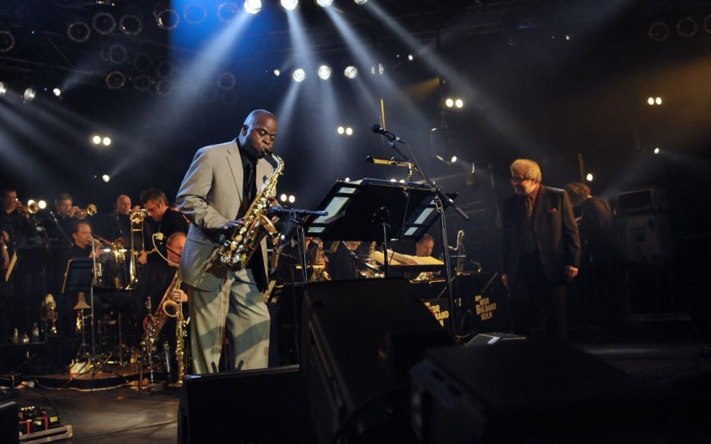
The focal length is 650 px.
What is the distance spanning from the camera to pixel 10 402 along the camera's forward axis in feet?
10.7

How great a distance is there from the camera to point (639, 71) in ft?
39.4

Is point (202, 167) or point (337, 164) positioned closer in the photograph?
point (202, 167)

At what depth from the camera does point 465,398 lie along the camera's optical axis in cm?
163

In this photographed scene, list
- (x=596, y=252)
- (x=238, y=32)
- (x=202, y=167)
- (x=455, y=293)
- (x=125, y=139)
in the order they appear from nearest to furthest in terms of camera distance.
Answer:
(x=202, y=167)
(x=455, y=293)
(x=596, y=252)
(x=238, y=32)
(x=125, y=139)

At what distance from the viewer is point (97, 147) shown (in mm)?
14657

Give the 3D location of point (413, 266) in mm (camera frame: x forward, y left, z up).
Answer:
(7678, -679, -517)

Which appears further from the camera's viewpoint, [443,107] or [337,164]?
[337,164]

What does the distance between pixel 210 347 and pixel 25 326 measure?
318 inches

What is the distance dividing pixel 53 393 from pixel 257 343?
4254mm

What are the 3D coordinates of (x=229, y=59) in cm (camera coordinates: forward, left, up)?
(1229, 236, 306)

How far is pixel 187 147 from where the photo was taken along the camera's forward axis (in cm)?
1496

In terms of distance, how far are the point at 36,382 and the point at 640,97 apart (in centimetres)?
1091

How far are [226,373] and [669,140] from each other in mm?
11099

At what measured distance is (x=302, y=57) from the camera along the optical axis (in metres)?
12.6

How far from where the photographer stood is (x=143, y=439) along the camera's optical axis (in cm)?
465

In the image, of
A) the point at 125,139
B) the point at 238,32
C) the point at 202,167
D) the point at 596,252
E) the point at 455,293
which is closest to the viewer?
the point at 202,167

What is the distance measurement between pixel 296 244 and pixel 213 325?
5.89 ft

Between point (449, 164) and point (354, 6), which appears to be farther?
point (449, 164)

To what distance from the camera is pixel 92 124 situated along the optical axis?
1433 centimetres

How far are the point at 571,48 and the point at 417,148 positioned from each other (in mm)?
3594

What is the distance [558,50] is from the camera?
39.6 feet

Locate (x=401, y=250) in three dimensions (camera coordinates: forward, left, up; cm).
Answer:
(1219, -85, -52)
